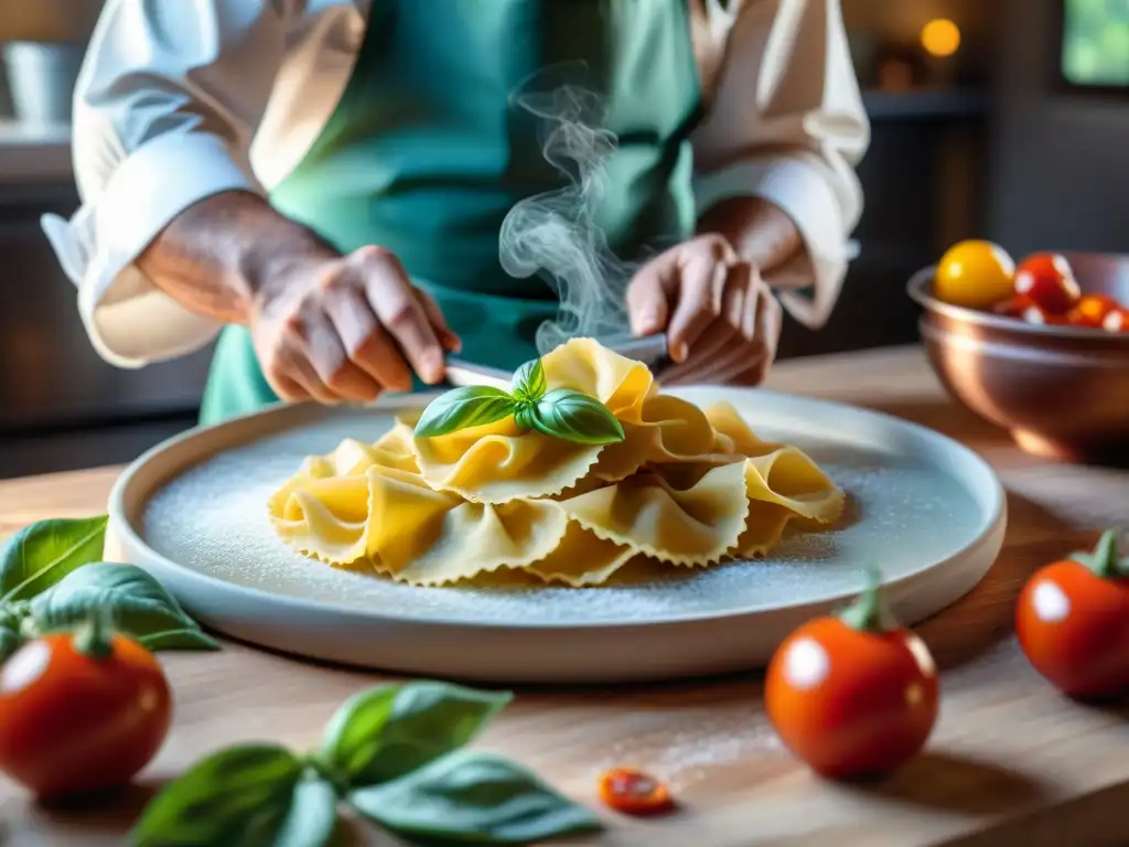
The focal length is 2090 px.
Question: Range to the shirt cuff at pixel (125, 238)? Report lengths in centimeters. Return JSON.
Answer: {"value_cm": 95.6}

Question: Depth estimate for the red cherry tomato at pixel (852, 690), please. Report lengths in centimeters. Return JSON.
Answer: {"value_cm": 58.9}

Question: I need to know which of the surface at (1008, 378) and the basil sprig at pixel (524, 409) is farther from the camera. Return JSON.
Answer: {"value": "surface at (1008, 378)"}

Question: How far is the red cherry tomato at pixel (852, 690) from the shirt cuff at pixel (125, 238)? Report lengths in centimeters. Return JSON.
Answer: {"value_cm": 48.9}

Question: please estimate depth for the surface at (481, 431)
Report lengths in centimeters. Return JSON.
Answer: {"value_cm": 76.3}

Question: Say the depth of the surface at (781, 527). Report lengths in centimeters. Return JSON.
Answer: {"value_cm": 74.9}

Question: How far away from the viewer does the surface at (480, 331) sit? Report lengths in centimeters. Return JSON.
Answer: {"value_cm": 102.5}

